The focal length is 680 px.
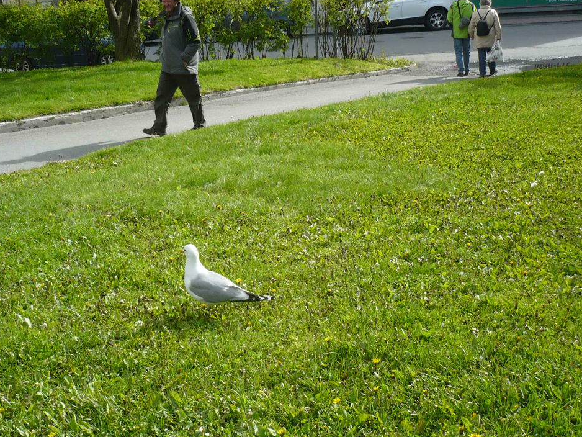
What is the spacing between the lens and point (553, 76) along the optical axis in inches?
510

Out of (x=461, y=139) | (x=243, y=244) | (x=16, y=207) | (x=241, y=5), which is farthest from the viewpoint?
(x=241, y=5)

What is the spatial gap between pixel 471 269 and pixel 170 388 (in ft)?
7.74

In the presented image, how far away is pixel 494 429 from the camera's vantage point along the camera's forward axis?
316cm

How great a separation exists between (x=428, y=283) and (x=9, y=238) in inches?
143

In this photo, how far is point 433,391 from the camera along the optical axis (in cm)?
349

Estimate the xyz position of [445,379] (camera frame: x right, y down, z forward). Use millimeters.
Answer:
(809, 845, 3570)

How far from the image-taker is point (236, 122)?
10591mm

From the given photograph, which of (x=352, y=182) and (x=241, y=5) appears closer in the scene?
(x=352, y=182)

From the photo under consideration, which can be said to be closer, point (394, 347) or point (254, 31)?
point (394, 347)

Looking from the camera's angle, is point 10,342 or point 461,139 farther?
point 461,139

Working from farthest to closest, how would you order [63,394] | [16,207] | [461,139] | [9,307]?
[461,139] > [16,207] > [9,307] > [63,394]

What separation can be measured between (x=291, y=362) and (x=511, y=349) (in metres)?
1.23

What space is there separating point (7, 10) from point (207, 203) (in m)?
15.3

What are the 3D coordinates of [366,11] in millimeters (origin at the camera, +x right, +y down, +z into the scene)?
(2119, -5822, 19279)

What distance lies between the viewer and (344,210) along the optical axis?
6.32 metres

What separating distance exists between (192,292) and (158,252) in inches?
55.1

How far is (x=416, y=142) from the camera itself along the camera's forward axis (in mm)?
8538

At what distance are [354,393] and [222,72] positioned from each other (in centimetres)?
1429

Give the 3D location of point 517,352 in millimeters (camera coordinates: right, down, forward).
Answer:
(1262, 745, 3796)

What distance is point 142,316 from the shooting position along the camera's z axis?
4493mm

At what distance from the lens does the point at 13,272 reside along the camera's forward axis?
5.21 metres

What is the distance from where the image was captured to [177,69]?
1020 cm
